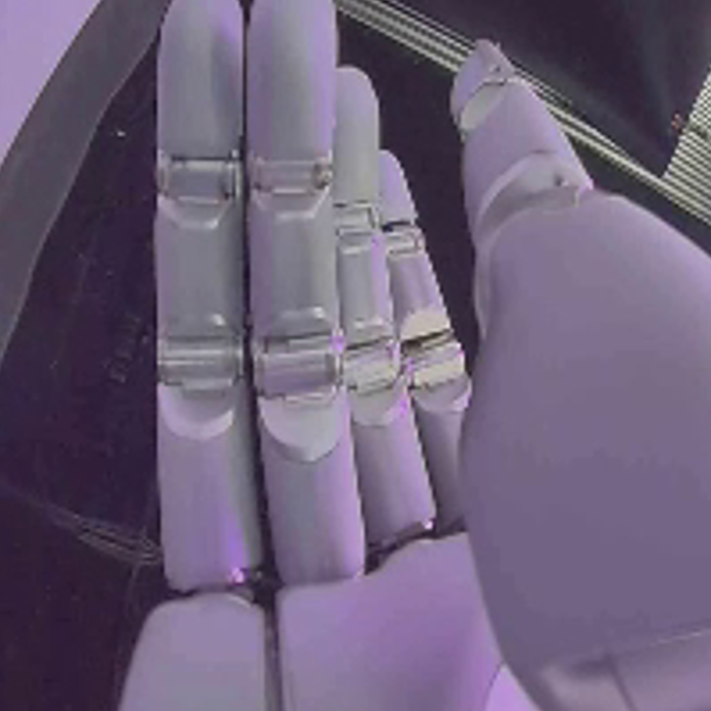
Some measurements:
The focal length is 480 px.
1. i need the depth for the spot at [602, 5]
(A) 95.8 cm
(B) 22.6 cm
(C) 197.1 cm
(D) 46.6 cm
A
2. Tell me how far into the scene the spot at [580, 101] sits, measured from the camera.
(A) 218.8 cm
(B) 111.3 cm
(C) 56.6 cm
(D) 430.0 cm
B
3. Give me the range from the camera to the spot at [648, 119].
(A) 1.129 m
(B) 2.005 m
A
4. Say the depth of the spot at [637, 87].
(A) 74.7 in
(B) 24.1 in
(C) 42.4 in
C
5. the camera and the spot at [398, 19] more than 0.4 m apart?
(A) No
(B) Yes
B
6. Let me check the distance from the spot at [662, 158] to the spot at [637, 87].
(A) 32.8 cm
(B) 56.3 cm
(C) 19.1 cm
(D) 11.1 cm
C
